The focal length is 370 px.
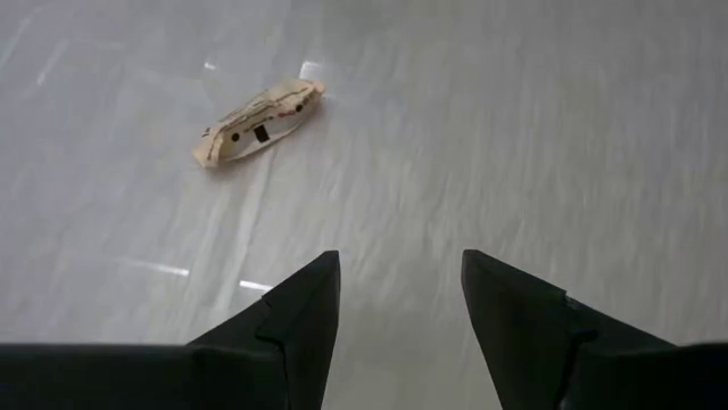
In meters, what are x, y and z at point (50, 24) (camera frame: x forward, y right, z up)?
(0.212, -0.184, 0.107)

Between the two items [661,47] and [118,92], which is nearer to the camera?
[118,92]

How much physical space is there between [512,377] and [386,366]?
12.7 cm

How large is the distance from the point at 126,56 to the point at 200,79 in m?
0.044

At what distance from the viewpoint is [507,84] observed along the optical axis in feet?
0.815

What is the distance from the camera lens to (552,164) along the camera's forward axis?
0.238m

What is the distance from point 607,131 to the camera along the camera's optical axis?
0.824 feet

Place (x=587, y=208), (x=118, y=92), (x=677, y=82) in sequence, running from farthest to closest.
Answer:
(x=677, y=82)
(x=587, y=208)
(x=118, y=92)

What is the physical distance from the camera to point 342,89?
23.0cm

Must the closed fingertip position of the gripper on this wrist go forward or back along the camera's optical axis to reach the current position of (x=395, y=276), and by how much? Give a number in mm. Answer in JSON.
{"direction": "forward", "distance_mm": 97}

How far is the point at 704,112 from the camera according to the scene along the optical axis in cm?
26.7

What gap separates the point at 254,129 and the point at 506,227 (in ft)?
0.519

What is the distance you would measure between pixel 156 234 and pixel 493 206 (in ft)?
0.628

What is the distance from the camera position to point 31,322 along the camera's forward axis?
17.5 cm

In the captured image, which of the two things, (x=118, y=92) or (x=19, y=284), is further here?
(x=118, y=92)

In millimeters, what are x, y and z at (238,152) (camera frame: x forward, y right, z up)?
(203, -71, 31)

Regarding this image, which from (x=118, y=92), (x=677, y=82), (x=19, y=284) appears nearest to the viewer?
(x=19, y=284)

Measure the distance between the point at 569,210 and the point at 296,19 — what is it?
213 millimetres

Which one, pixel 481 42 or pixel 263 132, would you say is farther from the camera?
pixel 481 42

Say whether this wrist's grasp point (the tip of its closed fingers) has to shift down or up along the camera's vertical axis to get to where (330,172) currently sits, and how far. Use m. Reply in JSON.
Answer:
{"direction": "up", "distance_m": 0.040}

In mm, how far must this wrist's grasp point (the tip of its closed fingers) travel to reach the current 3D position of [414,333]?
104

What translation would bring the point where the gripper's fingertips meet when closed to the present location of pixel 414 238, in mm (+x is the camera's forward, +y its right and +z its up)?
(103, 17, 2)

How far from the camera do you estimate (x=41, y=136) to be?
19.7cm

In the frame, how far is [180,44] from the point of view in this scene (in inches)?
8.72

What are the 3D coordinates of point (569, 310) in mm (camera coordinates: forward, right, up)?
(68, 38, -19)

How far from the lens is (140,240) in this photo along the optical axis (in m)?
0.191

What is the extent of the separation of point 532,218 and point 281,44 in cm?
19.1
